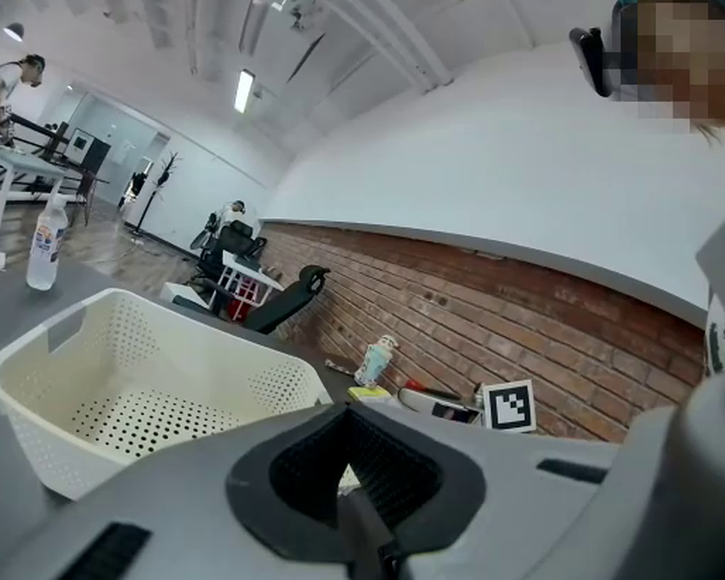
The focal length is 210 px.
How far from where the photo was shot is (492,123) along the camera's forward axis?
2.690ft

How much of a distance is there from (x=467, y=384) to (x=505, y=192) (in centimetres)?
68.2

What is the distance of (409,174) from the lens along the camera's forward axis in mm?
1094

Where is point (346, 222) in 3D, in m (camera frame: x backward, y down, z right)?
(-1.347, -0.439, -0.101)

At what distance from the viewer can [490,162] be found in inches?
29.89

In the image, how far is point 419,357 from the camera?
2.652ft

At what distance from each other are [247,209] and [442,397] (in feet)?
16.84

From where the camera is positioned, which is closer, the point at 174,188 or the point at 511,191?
the point at 511,191

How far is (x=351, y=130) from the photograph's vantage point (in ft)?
7.40

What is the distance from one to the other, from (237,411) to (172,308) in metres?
0.42

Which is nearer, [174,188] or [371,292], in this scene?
[371,292]

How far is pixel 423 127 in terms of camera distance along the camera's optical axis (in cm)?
120.0

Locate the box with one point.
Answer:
(33,407)

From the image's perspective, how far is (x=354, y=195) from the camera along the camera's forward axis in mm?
1426

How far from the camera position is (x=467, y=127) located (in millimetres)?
929

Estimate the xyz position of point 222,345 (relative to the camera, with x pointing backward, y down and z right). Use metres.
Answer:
(-0.303, 0.090, -0.230)

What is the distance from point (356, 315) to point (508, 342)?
0.73m

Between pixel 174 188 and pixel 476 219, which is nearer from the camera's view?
pixel 476 219
